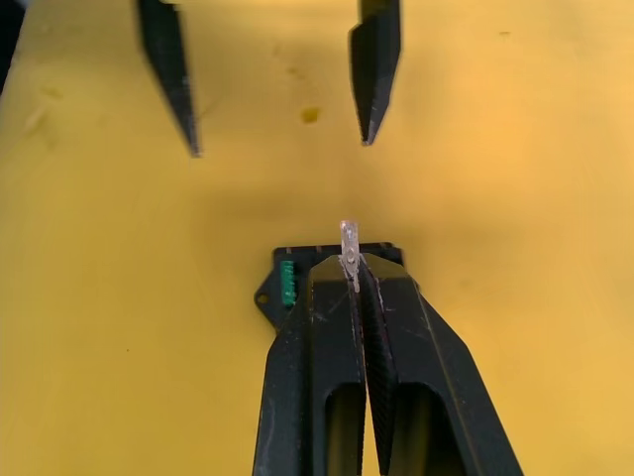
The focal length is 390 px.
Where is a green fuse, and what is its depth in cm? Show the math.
Location: (287, 267)
Endpoints: (286, 261), (289, 306)
Span in the image = sqrt((289 - 286)**2 + (306 - 261)**2) = 45 px
Real span ~ 2.2 cm
Distance from the camera = focal length * real span / span in the image = 390 * 2.2 / 45 = 19.1 cm
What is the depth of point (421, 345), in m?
0.06
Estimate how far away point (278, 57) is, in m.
0.25
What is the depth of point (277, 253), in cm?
19.9
